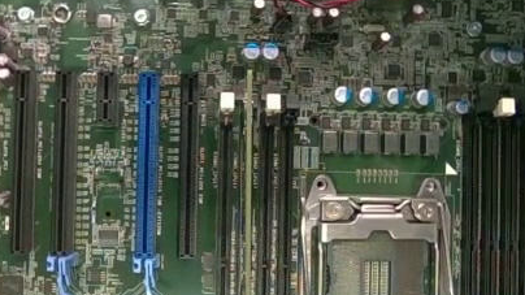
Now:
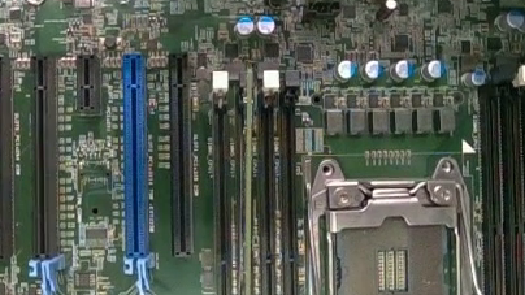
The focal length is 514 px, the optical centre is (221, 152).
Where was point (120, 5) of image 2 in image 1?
[138, 27]
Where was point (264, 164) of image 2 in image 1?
[264, 177]
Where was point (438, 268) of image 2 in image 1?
[419, 279]
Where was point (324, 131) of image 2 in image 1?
[319, 150]
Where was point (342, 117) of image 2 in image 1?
[336, 137]
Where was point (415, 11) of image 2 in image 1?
[407, 42]
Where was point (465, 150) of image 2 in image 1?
[448, 171]
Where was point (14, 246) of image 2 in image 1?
[33, 242]
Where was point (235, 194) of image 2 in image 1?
[236, 203]
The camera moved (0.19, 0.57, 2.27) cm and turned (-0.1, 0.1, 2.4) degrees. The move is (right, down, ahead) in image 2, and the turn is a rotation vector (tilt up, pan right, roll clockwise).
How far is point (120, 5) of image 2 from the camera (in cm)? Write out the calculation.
Same point in image 1: (138, 27)
Lens distortion: small
With the camera's turn undone = (138, 27) rotated by (0.1, -0.1, -2.4) degrees = (132, 30)
Parallax in y = 30 − 5 = 25 px
Pixels from centre = 30 − 152 = -122 px
Depth = (focal length × move down − pixels from centre × move ahead) ÷ parallax = (514 × 0.57 − (-122) × 2.27) ÷ 25 = (292.98 − (-276.94)) ÷ 25 = 569.92 ÷ 25 = 22.8 cm
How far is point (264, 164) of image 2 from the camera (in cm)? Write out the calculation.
Same point in image 1: (264, 177)
Lens distortion: small
With the camera's turn undone = (264, 177) rotated by (0.1, -0.1, -2.4) degrees = (264, 174)
Parallax in y = 174 − 164 = 10 px
Pixels from centre = 174 − 152 = 22 px
Depth = (focal length × move down − pixels from centre × move ahead) ÷ parallax = (514 × 0.57 − 22 × 2.27) ÷ 10 = (292.98 − 49.94) ÷ 10 = 243.04 ÷ 10 = 24.3 cm
